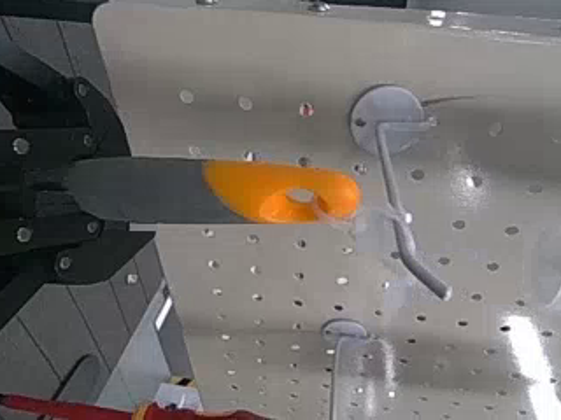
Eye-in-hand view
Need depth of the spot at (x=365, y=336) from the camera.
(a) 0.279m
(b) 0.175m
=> (a) 0.279m
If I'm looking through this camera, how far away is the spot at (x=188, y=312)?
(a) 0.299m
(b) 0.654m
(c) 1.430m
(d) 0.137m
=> (a) 0.299m
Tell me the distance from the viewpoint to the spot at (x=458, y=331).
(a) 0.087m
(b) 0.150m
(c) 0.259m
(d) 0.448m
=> (c) 0.259m
